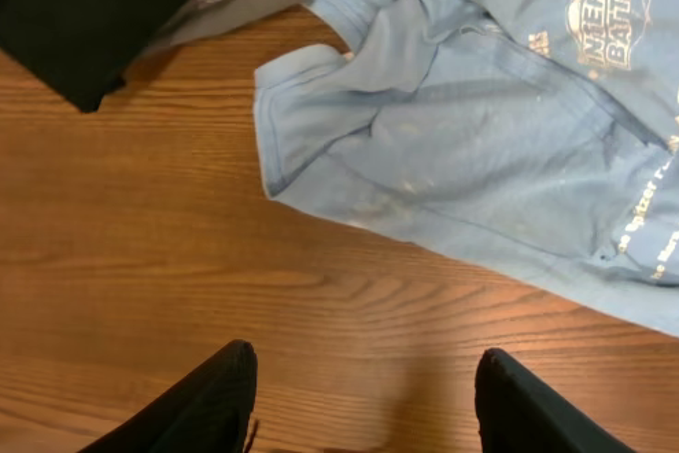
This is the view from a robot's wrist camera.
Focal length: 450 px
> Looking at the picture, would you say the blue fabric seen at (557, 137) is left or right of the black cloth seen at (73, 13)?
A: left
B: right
B
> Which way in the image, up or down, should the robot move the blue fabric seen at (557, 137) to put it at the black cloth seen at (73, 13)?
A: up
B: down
A
